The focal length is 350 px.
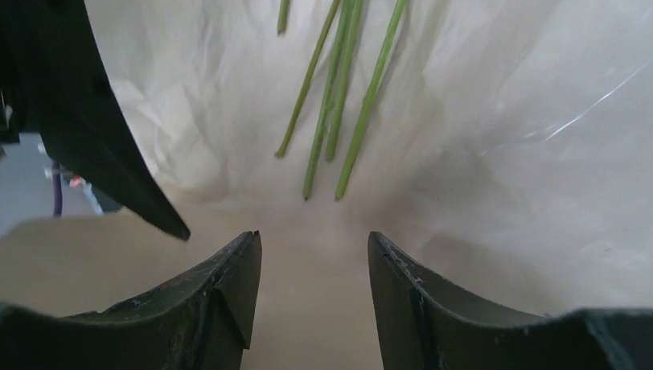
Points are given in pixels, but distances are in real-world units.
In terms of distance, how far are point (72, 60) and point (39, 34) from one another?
0.01m

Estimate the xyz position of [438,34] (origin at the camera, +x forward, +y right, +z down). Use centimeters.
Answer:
(17.2, 5.5, -7.4)

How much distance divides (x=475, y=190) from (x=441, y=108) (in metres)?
0.04

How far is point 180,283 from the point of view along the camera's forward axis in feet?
0.29

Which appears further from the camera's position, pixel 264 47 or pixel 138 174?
pixel 264 47

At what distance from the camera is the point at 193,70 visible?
270 mm

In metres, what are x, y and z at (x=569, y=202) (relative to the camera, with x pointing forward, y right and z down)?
(0.144, 0.101, 0.007)

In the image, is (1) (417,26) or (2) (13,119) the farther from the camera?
(1) (417,26)

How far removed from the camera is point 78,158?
147 mm

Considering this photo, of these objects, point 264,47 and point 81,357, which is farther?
point 264,47

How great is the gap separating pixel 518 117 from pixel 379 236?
3.11 inches

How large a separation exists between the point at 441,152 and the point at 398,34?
2.99 inches

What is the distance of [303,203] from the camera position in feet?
0.79

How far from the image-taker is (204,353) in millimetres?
76

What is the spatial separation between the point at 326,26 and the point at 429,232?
0.14 meters

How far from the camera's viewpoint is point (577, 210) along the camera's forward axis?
143 mm

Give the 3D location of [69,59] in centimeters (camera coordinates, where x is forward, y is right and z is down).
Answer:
(11.6, -8.7, -4.3)

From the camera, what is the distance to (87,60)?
122mm

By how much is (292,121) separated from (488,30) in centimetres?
12.7

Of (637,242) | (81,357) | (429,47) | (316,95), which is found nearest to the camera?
(81,357)

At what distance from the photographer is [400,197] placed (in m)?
0.18

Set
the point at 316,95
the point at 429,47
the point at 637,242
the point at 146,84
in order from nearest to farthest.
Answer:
the point at 637,242, the point at 429,47, the point at 316,95, the point at 146,84

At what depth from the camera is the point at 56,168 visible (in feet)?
1.22
